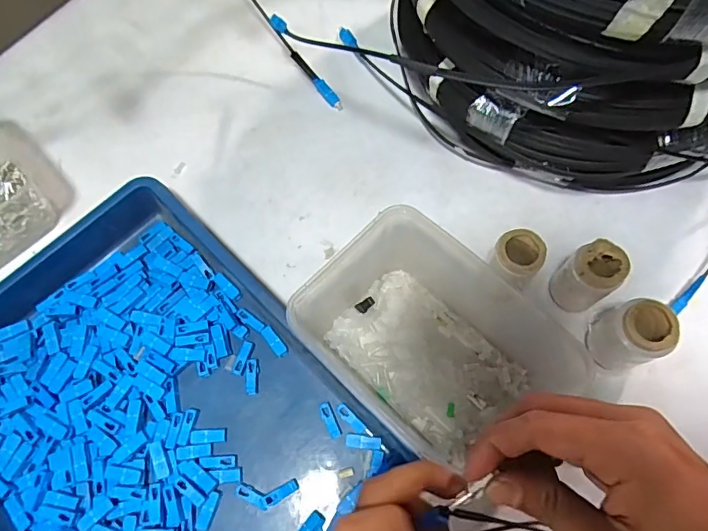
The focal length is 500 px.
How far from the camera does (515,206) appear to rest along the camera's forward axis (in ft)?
1.399

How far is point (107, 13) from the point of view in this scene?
0.512m

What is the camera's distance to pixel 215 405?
0.372 metres

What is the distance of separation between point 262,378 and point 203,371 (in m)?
0.045

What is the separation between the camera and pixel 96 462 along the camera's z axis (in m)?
0.350

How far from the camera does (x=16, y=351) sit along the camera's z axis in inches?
14.95

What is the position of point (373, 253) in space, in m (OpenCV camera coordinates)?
(0.016, -0.009, 0.403)

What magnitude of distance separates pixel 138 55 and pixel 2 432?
0.358 m

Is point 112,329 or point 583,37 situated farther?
point 112,329

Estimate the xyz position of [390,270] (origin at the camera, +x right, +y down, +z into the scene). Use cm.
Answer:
(2.9, 0.4, 40.7)

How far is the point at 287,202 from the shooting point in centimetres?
43.9

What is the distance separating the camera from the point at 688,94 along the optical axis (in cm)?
31.6

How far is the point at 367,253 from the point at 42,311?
0.850 ft

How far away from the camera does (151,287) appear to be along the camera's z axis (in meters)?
0.399

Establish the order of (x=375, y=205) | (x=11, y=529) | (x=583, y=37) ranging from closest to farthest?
1. (x=583, y=37)
2. (x=11, y=529)
3. (x=375, y=205)

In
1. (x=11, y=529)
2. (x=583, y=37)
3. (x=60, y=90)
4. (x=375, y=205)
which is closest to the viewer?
(x=583, y=37)

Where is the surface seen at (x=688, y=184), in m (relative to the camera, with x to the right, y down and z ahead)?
(0.286, -0.069, 0.429)

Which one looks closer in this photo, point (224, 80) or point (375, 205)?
point (375, 205)

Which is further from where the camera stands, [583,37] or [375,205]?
[375,205]

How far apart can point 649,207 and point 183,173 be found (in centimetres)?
40.3

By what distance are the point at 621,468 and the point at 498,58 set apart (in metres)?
0.263

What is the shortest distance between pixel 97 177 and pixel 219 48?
17.3cm

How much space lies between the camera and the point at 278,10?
0.515 m
